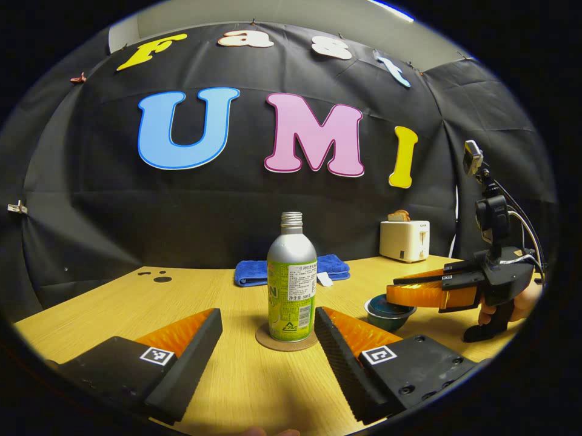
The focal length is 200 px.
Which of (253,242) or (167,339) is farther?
(253,242)

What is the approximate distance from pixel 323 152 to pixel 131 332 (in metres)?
0.707

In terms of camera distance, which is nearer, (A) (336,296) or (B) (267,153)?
(A) (336,296)

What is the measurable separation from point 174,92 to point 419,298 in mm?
842

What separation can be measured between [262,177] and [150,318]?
0.500 metres

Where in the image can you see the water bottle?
[291,277]

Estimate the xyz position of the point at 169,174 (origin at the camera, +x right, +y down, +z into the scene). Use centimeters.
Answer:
(-35.2, -14.9, 47.5)

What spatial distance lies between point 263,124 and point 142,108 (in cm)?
43.2

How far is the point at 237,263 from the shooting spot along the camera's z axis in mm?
568

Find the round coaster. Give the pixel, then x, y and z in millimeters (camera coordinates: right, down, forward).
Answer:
(285, 341), at (-2, 199, 224)

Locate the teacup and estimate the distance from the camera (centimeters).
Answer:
[388,307], 23.1 centimeters

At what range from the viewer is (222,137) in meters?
0.499

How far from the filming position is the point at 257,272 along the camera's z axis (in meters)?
0.486

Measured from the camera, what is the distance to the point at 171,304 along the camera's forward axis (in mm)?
304

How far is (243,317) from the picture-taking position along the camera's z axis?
29.8 cm

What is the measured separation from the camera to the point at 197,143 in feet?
1.568

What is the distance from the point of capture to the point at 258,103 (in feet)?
1.706

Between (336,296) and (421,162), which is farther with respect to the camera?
(421,162)

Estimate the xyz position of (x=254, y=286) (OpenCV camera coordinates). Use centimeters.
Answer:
(-8.8, 19.6, 45.0)

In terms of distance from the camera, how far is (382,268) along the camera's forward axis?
0.565 meters
